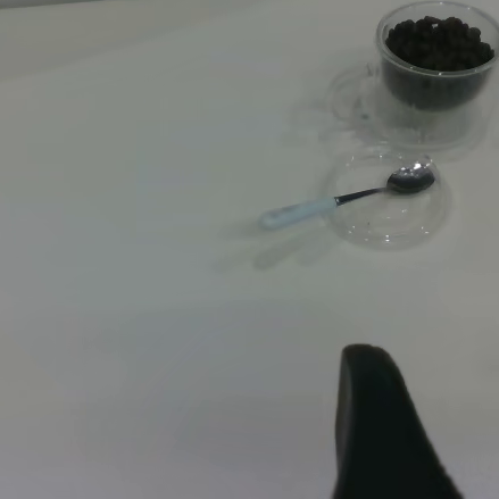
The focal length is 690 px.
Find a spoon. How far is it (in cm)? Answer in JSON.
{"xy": [412, 180], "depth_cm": 49.7}
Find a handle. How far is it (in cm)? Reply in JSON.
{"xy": [281, 217], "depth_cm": 48.7}
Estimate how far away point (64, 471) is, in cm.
38.8
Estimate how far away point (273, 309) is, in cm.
44.4
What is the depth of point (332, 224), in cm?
48.4
